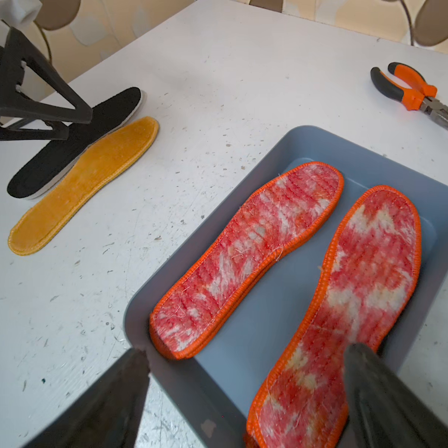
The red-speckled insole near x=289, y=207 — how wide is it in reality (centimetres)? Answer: 5.6 centimetres
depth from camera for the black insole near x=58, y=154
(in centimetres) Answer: 37.5 centimetres
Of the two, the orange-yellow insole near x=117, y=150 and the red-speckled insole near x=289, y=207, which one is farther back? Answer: the orange-yellow insole
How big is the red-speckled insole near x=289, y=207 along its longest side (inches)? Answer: 9.4 inches
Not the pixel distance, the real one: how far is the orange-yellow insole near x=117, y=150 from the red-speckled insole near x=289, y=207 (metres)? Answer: 0.261 metres
